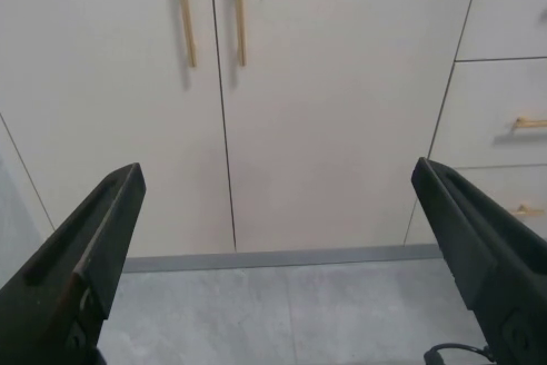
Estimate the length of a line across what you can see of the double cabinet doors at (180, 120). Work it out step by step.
Real span ≈ 77.4 cm
Edge pixels: (5, 120), (435, 120)
Apparent span = 435 − 5 = 430 px
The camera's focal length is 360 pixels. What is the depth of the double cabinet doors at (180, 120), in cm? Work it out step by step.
Depth = focal length × real span / apparent span = 360 × 77.4 / 430 = 64.8 cm
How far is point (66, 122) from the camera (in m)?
0.63
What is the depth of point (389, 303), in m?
0.88
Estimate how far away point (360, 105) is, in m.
0.65
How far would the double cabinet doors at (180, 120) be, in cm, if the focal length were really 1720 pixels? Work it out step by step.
Depth = focal length × real span / apparent span = 1720 × 77.4 / 430 = 309.6 cm
